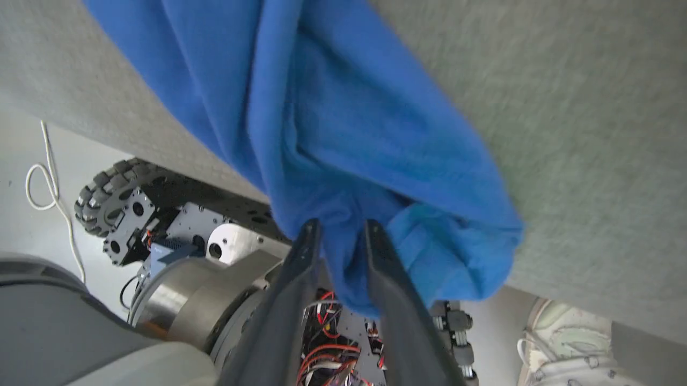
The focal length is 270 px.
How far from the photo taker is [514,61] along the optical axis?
0.072m

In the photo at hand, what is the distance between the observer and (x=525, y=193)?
0.087 meters

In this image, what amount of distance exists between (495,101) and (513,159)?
19 millimetres

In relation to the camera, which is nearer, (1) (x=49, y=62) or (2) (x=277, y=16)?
(2) (x=277, y=16)

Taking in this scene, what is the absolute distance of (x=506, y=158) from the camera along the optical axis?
82 millimetres

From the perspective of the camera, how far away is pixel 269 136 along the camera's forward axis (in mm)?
91

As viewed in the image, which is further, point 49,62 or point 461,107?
point 49,62

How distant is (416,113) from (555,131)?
39 millimetres

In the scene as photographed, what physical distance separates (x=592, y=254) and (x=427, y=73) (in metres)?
0.085

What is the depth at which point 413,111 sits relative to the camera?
8.1cm

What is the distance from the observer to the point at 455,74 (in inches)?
3.03

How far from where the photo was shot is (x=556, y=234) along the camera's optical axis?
3.55 inches

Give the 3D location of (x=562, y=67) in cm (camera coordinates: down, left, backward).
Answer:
(-3.4, -6.0, -6.9)

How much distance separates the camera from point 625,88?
6.6 centimetres

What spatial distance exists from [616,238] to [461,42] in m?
0.081

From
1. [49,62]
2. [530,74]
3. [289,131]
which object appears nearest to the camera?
[530,74]

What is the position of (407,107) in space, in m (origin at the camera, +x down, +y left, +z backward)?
(-0.026, -0.021, -0.082)

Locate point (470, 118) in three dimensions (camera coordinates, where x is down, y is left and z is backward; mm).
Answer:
(-23, -40, -80)

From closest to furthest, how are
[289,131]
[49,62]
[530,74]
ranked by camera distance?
1. [530,74]
2. [289,131]
3. [49,62]

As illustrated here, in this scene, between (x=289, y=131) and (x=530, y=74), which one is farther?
(x=289, y=131)

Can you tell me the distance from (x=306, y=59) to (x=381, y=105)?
0.029 meters

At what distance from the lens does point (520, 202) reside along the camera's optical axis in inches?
3.51

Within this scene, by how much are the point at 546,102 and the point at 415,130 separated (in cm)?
3.6
